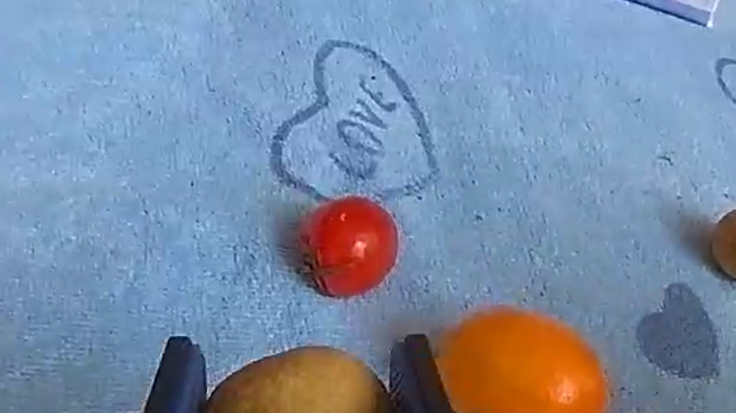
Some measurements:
<question>To reach the orange at pixel (524, 382), which way would the red tomato at pixel (348, 245) need to slide across the image, right or left?
A: left
B: right</question>
<answer>B</answer>
<question>Does the red tomato at pixel (348, 245) span more than 1 cm in width?
A: No
B: Yes</question>
<answer>B</answer>
<question>Picture-wise, does getting the red tomato at pixel (348, 245) to the orange at pixel (524, 382) require moving it down or up?
A: down
B: up</question>
<answer>A</answer>
